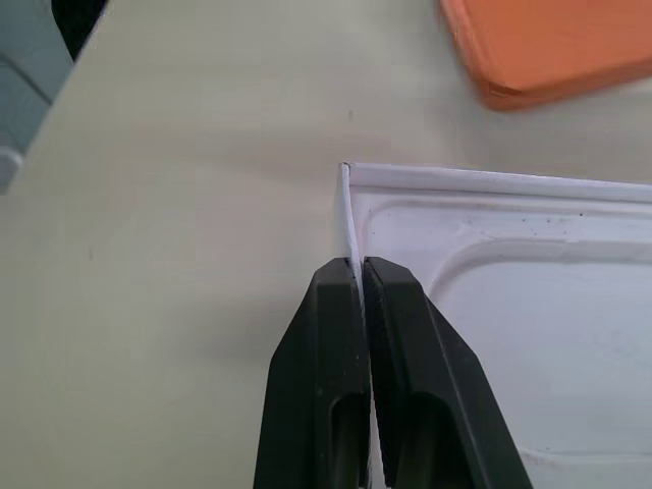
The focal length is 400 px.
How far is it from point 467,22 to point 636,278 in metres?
0.137

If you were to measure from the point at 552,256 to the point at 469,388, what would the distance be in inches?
3.06

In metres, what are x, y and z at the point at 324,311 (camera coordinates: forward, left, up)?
(0.072, -0.001, -0.012)

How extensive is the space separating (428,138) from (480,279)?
0.070 m

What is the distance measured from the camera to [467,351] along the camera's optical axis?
0.217 ft

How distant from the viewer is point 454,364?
64mm

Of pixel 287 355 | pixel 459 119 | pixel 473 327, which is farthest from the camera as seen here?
pixel 459 119

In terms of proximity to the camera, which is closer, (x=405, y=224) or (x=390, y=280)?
(x=390, y=280)

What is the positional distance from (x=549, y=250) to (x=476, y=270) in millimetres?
25

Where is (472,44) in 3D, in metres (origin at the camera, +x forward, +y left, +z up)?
(0.183, -0.070, 0.092)

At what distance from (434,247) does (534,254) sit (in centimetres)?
3.2

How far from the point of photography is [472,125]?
17.0 centimetres

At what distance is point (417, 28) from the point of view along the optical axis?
0.205m

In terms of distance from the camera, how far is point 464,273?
11.4 cm

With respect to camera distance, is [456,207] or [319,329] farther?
[456,207]

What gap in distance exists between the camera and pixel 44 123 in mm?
156

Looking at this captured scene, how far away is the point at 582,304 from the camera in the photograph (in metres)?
0.115

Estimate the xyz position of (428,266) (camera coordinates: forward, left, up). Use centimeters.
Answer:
(11.0, -2.9, -0.6)

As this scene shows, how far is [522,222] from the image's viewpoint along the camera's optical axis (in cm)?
12.0

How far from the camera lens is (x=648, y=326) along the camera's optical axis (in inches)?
4.46

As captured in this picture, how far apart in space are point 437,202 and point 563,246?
0.134ft

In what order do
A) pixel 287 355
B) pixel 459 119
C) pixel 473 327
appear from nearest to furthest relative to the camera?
pixel 287 355, pixel 473 327, pixel 459 119

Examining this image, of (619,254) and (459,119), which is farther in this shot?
(459,119)
